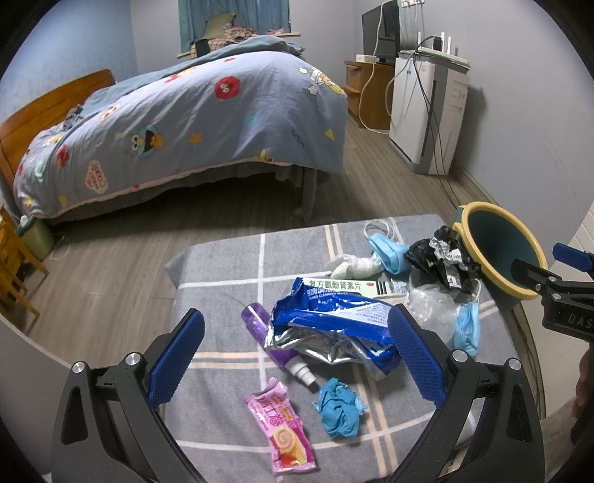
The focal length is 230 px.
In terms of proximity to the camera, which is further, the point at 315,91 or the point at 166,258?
the point at 166,258

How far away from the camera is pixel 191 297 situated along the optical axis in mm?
325

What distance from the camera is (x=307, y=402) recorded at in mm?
223

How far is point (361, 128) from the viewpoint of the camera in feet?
4.708

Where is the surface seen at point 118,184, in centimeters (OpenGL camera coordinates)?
(-70.5, 24.1, -67.4)

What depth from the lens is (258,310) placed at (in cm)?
28.1

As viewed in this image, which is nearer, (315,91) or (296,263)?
(296,263)

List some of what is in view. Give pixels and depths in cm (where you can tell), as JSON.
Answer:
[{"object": "white medicine box", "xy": [345, 287]}, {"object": "purple spray bottle", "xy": [255, 319], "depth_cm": 27.3}, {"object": "white tissue twist", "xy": [353, 265], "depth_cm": 31.7}, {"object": "grey checked cushion", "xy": [230, 268], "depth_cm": 36.5}, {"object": "crumpled blue glove", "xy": [340, 409], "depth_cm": 18.7}, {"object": "pink snack packet", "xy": [280, 427], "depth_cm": 18.5}]

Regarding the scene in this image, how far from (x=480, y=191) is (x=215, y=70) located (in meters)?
1.182

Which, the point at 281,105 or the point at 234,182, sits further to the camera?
the point at 234,182

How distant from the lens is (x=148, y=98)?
1.731 ft

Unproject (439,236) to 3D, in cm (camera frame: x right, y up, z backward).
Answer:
(22.9, 1.5, -31.6)

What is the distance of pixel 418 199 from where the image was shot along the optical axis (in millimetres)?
845

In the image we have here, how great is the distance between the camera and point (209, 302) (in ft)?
1.052

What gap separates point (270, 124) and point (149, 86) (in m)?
0.564

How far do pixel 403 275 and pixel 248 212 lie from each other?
627 millimetres

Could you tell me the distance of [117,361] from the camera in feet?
1.426

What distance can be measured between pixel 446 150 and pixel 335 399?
1158 mm
